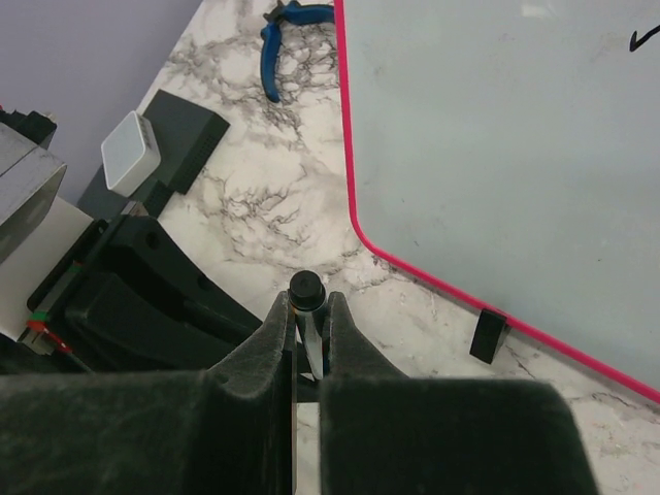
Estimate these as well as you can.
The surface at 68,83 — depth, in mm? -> Around 581 millimeters
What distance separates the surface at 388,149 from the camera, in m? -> Around 0.227 meters
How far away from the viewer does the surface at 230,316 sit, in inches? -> Around 7.8 inches
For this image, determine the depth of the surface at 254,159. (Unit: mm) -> Around 424 millimeters
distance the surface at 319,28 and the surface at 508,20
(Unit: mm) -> Around 343 millimeters
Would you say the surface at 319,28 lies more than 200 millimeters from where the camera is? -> Yes
